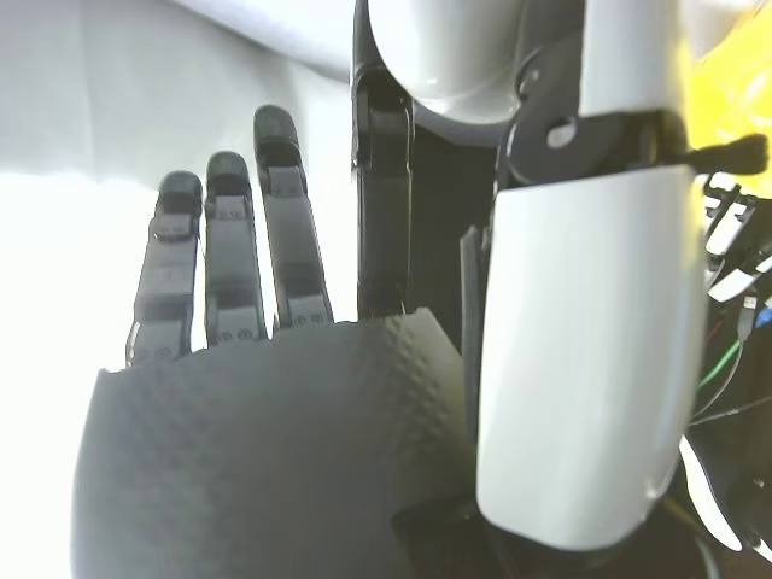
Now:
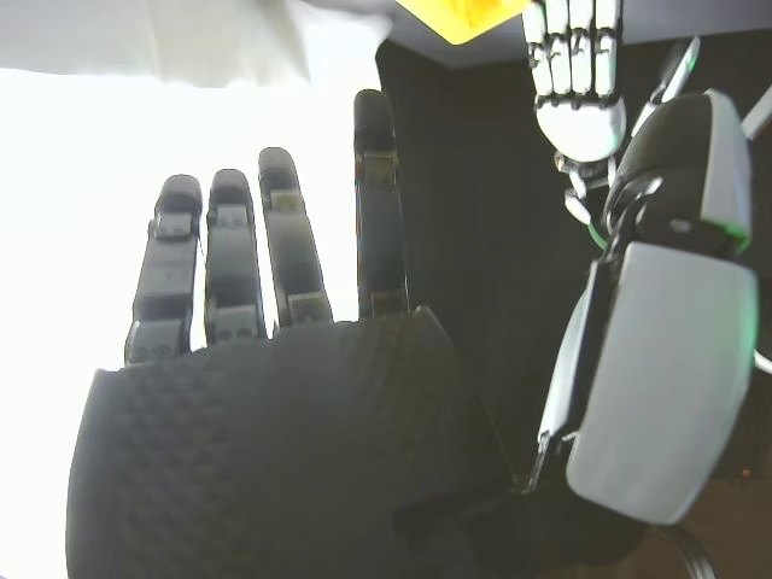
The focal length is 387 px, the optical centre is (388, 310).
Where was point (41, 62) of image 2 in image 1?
out of view
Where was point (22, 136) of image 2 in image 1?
out of view
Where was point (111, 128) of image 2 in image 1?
out of view
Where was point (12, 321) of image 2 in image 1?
out of view
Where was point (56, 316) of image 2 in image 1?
out of view
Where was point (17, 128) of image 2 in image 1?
out of view
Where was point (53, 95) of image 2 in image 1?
out of view
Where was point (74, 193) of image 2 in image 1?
out of view
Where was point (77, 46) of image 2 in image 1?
out of view
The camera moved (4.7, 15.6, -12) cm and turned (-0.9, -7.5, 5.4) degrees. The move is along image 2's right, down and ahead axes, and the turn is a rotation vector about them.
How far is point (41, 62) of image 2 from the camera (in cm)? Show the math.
Match in image 1: out of view, so can't triangulate
Depth by eye ≈ 31.0 cm
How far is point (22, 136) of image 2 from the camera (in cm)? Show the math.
Match in image 1: out of view, so can't triangulate
Depth by eye ≈ 32.0 cm
